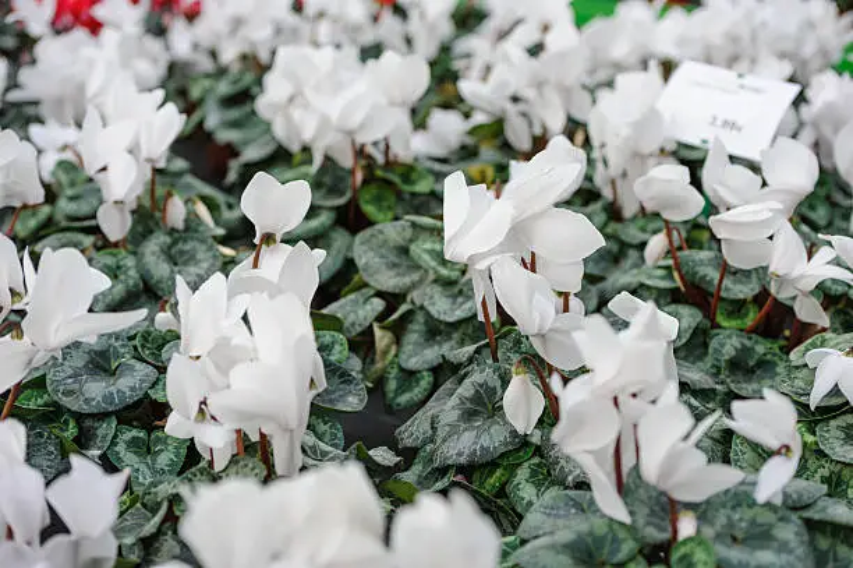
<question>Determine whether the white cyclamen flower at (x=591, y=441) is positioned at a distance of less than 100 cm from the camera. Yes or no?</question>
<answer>Yes</answer>
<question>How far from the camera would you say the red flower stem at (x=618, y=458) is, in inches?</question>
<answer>27.7 in</answer>
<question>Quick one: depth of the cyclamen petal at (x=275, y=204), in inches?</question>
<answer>31.8 in</answer>
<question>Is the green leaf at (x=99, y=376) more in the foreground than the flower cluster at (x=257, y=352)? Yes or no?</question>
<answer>No</answer>
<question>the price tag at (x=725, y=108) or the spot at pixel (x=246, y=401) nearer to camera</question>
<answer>The spot at pixel (x=246, y=401)</answer>
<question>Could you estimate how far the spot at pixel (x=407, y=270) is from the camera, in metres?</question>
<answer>1.002 m</answer>
